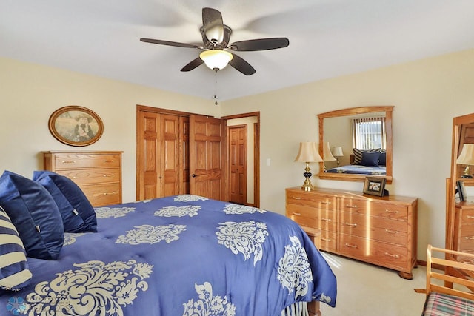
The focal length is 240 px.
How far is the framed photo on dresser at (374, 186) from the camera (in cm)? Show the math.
Edges: (363, 189), (385, 189)
True size ≈ 26.7 cm
Apparent size = 385 - 363 = 22 px
Distance = focal length · true size / apparent size = 240 · 26.7 / 22 = 291.3 cm
